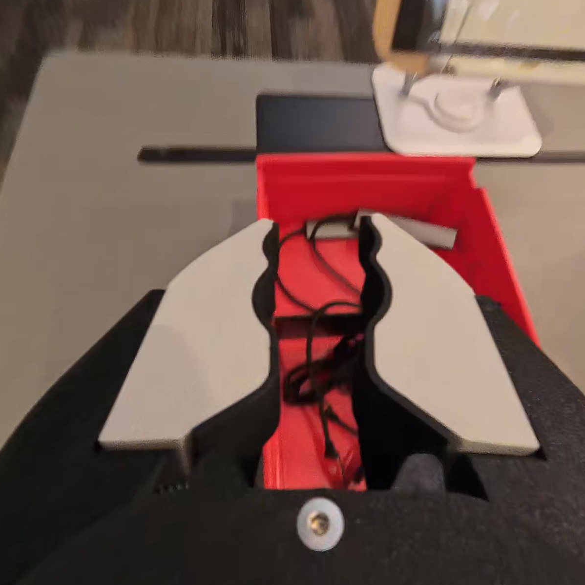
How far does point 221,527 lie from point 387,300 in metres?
0.055

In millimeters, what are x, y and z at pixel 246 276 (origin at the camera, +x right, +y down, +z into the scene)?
(-11, -5, 99)

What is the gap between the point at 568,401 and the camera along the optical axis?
0.068m

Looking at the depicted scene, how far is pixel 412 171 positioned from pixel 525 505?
0.355m

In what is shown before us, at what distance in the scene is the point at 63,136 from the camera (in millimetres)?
462

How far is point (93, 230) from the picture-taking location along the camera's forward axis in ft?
1.388

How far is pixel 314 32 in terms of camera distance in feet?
5.275

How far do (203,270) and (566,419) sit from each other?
0.270 feet

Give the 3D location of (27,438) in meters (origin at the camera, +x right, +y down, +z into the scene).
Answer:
(-0.041, 0.022, 0.069)

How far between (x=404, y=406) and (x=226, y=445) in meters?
0.031

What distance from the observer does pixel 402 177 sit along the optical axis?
1.220 ft

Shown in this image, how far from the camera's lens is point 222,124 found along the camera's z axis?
483 mm

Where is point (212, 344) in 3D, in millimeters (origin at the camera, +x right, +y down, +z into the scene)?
(-16, 9, 82)

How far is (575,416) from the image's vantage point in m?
0.066

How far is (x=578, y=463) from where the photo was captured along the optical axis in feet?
0.198

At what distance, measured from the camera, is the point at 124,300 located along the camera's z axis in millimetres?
399
